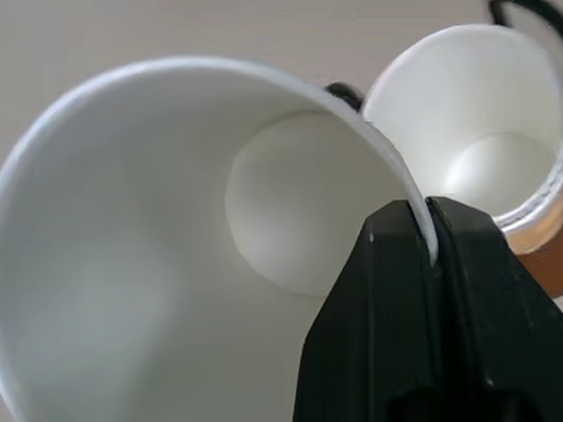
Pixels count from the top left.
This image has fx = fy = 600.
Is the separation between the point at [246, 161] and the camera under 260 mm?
Yes.
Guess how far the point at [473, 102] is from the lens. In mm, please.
243 mm.
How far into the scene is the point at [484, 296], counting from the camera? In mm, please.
66 mm.
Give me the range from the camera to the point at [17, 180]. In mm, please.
83 mm.
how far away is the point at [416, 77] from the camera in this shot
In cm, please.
22.1 cm.
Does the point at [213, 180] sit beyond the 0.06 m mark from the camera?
Yes.
